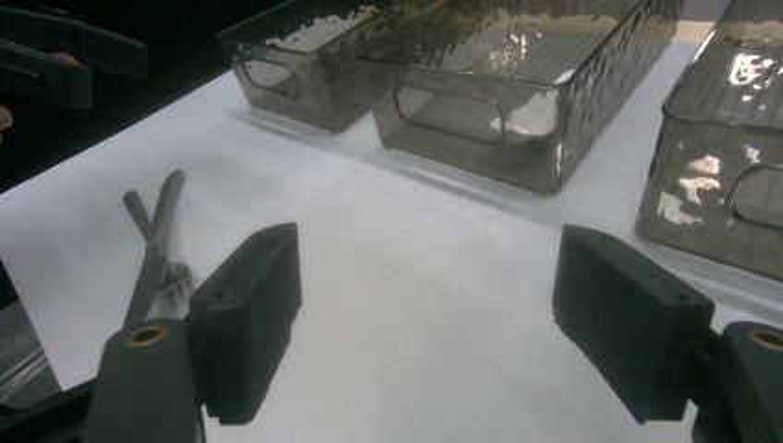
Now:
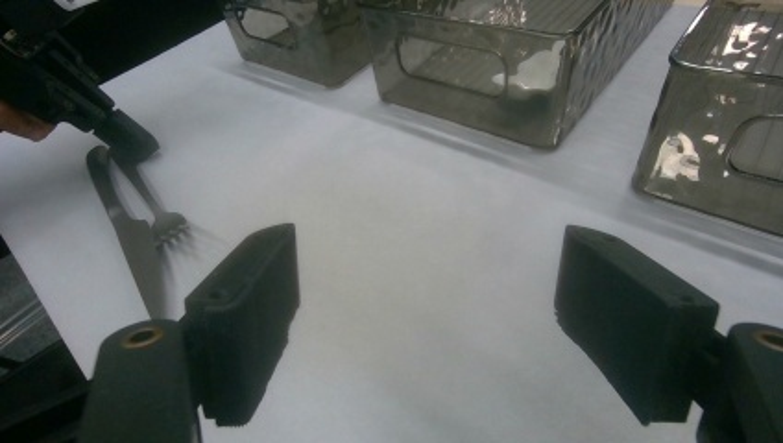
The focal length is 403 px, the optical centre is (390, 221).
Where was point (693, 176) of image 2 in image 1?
[697, 223]
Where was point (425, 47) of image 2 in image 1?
[422, 95]
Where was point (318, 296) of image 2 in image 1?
[317, 351]
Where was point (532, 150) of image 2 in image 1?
[533, 194]
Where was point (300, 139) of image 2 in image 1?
[303, 185]
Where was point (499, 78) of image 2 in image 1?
[496, 124]
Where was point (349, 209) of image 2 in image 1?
[350, 258]
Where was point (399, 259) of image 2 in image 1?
[399, 311]
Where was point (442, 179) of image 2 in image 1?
[442, 226]
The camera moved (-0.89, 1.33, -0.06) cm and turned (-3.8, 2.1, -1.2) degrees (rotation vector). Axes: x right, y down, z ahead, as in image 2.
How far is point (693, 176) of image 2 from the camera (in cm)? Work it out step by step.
In image 1: (697, 223)
Lens distortion: small
Corrected for the turn = (697, 223) rotated by (3.8, -2.1, 1.2) degrees = (675, 203)
Parallax in y = 203 - 176 = 27 px
Pixels from centre = 203 - 221 = -18 px
Depth = (focal length * move down - pixels from centre * move ahead) / parallax = (403 * 1.33 - (-18) * (-0.06)) / 27 = (535.99 - 1.08) / 27 = 534.91 / 27 = 19.8 cm
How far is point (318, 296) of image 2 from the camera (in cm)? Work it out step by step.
In image 1: (317, 351)
Lens distortion: small
Corrected for the turn = (317, 351) rotated by (3.8, -2.1, 1.2) degrees = (301, 321)
Parallax in y = 321 - 296 = 25 px
Pixels from centre = 321 - 221 = 100 px
Depth = (focal length * move down - pixels from centre * move ahead) / parallax = (403 * 1.33 - 100 * (-0.06)) / 25 = (535.99 - (-6)) / 25 = 541.99 / 25 = 21.7 cm
